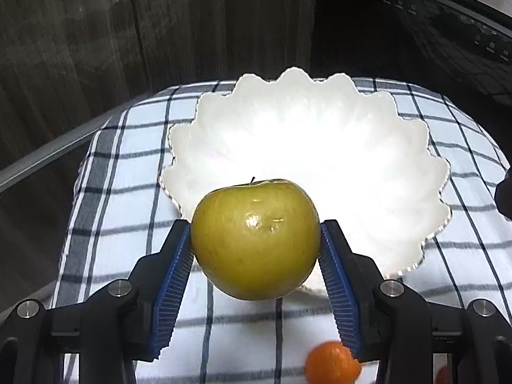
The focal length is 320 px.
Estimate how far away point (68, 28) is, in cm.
39.7
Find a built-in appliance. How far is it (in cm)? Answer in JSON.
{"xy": [397, 11], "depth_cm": 53.2}
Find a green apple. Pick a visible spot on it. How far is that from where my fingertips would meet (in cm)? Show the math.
Where the fingertips would meet: pixel (254, 229), depth ≈ 13.1 cm
Green apple: pixel (254, 234), depth ≈ 9.8 cm
Forward = object depth - fingertip depth = 9.8 - 13.1 = -3.3 cm
Right of the fingertips ≈ 0.0 cm
Down from the fingertips ≈ -0.7 cm
Straight-line distance = √(forward² + right² + down²) = √((-3.3)² + 0.0² + (-0.7)²) = 3.4 cm
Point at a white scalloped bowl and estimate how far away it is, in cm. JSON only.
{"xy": [368, 170], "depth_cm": 36.4}
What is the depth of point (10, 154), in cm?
42.4
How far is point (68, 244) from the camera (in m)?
0.282
